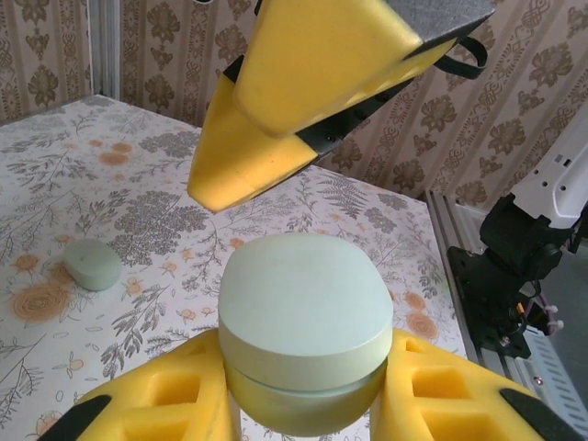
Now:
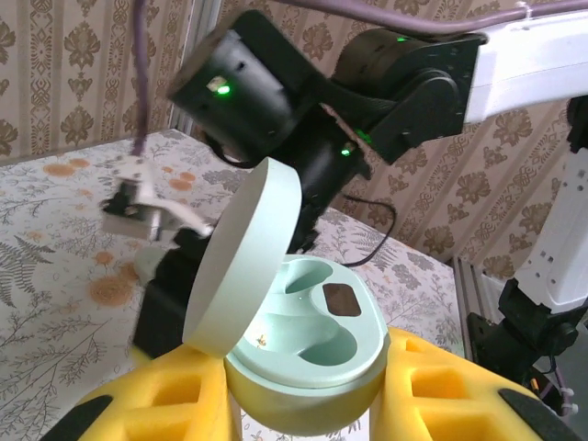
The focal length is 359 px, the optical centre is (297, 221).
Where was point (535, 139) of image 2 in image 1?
[498, 50]
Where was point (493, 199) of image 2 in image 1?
[460, 124]
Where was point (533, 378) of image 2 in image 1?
[519, 303]
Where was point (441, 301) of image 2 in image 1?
[419, 240]
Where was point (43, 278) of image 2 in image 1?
out of view
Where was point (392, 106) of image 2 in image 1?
moved
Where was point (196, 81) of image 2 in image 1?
moved
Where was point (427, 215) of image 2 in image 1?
[394, 151]
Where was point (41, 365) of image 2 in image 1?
out of view
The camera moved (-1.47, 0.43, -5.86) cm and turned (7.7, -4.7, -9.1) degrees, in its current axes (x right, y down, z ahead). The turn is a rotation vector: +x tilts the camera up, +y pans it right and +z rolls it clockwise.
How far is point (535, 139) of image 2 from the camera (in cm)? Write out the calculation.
Match in image 1: (498, 50)
Lens distortion: small
Corrected for the turn = (498, 50) rotated by (-7.7, 4.7, 9.1) degrees = (549, 134)
Parallax in x = 549 - 535 = 14 px
Pixels from centre = 549 - 297 = 252 px
Depth = (focal length × move right - pixels from centre × move ahead) / parallax = (359 × (-1.47) - 252 × (-5.86)) / 14 = (-527.73 - (-1476.72)) / 14 = 948.99 / 14 = 67.8 cm
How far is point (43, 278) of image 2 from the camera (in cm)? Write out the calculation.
Match in image 1: out of view, so can't triangulate
Depth by eye ≈ 37.0 cm
